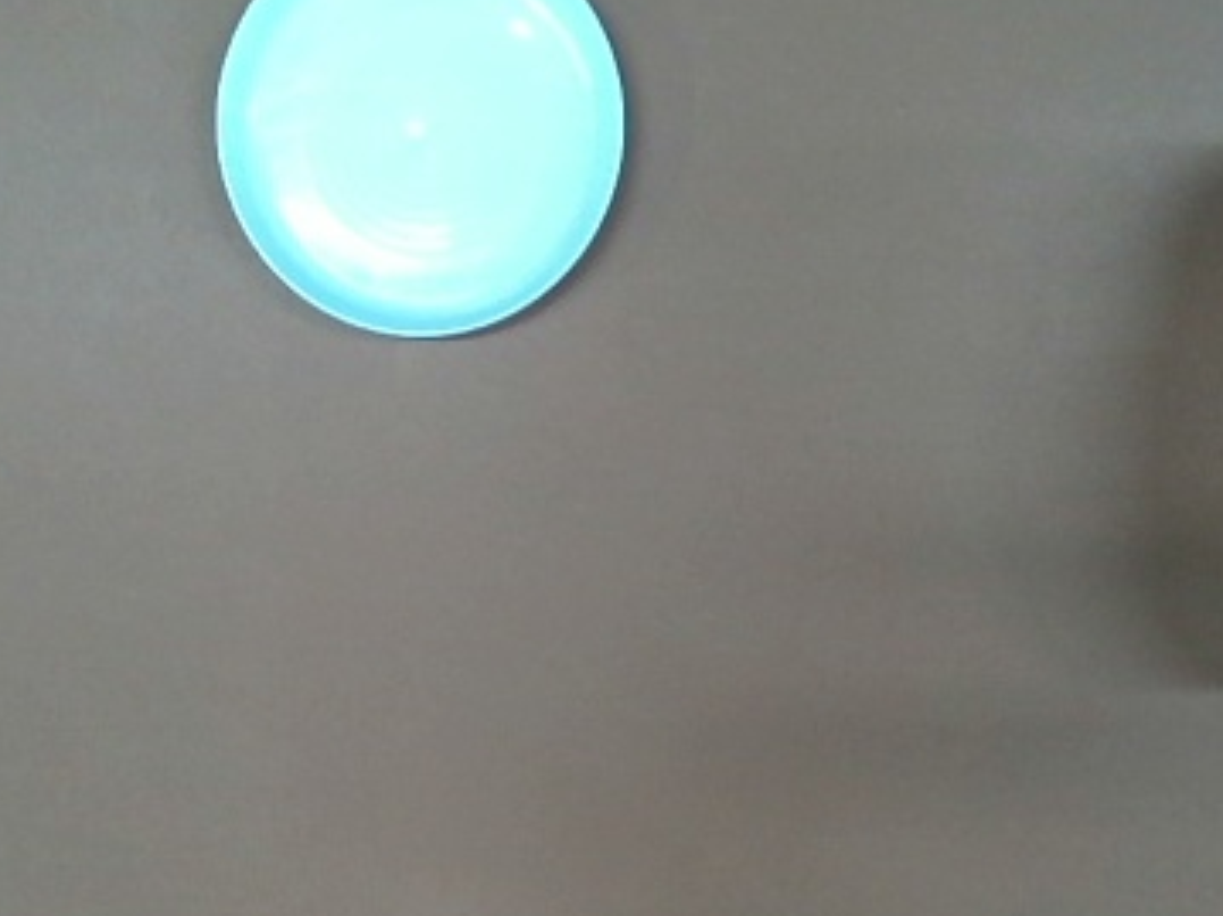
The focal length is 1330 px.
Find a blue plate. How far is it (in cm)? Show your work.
Location: (420, 76)
Edges: (219, 124), (621, 124)
Apparent size = 621 - 219 = 402 px
Real size ≈ 18.2 cm
Depth = focal length * real size / apparent size = 1330 * 18.2 / 402 = 60.2 cm
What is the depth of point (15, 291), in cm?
62.9
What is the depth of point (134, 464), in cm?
64.2
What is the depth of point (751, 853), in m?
0.666
